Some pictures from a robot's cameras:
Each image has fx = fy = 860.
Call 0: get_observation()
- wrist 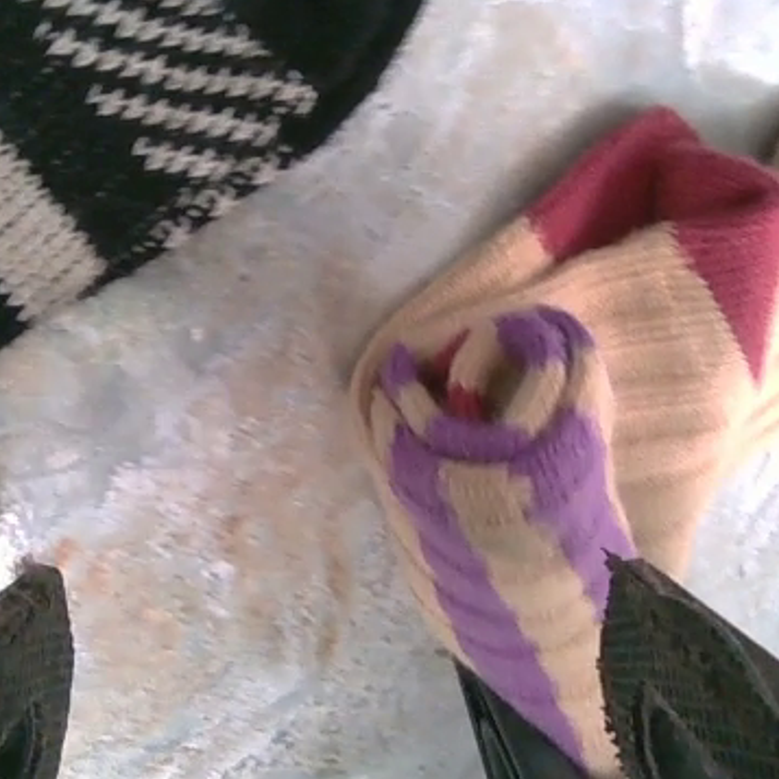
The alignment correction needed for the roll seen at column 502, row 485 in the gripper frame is 2.1 cm to the right and 0.3 cm up.
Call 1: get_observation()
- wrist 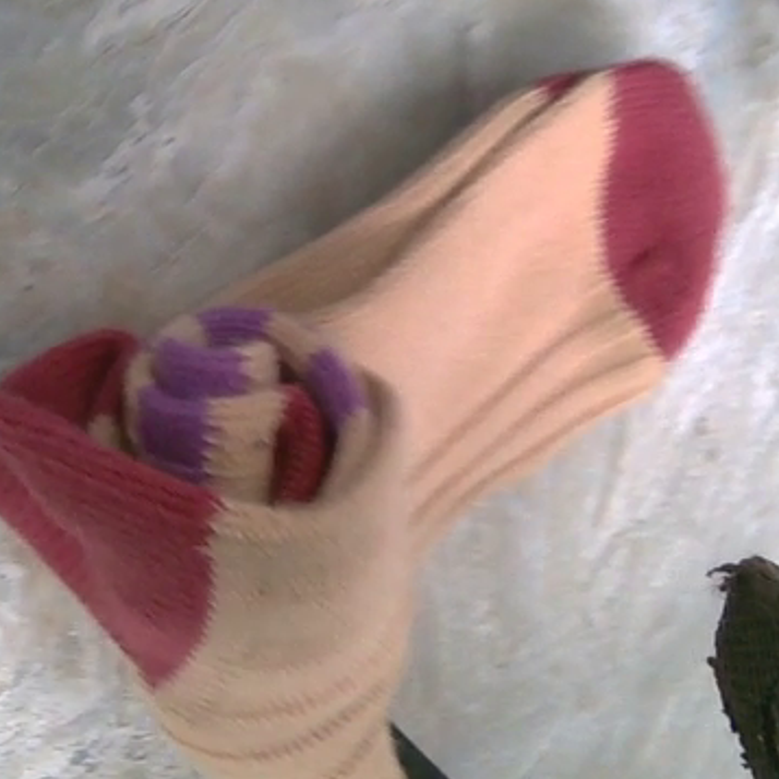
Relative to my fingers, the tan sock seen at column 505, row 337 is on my right.
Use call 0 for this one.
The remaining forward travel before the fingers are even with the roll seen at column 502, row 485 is 1.8 cm.
